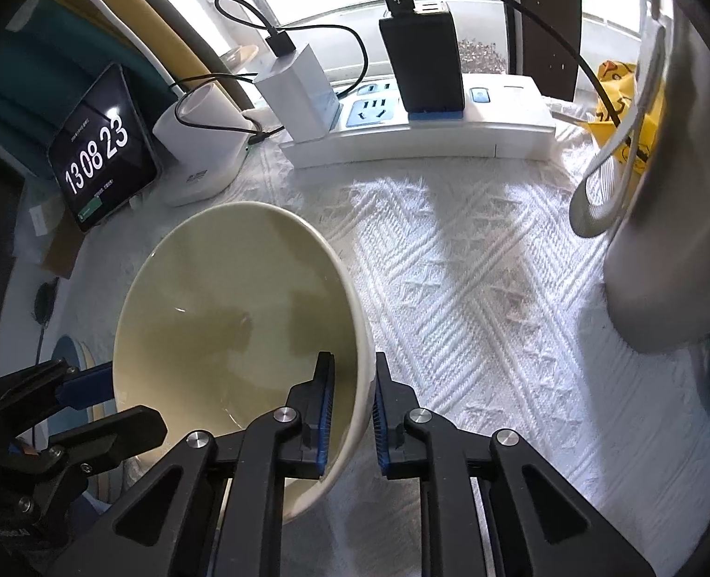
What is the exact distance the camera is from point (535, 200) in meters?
0.13

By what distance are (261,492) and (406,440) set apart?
40 mm

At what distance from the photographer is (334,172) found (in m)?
0.18

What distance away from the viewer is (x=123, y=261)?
0.814 feet

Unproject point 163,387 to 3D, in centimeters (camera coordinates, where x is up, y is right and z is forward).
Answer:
(-4.9, -9.3, 11.1)

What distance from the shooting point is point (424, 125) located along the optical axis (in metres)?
0.14

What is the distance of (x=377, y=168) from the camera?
6.83 inches

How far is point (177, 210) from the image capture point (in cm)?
23.9

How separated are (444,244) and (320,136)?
0.11 m

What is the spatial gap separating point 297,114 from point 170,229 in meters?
0.17

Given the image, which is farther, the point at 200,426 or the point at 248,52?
the point at 248,52

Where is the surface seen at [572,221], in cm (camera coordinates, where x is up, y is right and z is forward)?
(2.9, 9.6, 9.7)

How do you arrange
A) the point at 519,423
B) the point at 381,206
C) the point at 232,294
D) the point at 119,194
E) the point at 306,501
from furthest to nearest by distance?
1. the point at 119,194
2. the point at 381,206
3. the point at 232,294
4. the point at 519,423
5. the point at 306,501

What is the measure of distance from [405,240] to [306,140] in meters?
0.10

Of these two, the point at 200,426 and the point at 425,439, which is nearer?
the point at 425,439

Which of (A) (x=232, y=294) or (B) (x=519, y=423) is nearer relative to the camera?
(B) (x=519, y=423)

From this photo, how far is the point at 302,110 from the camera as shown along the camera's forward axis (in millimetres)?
148

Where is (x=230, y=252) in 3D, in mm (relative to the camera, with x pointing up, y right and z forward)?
(16, -56, 119)

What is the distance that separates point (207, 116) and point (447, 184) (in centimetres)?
20.6

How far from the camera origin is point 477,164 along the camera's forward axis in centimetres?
15.2

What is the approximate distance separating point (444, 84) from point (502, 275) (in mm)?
108

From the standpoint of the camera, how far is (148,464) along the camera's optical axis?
0.249 ft

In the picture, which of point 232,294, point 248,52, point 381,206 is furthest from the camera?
point 248,52
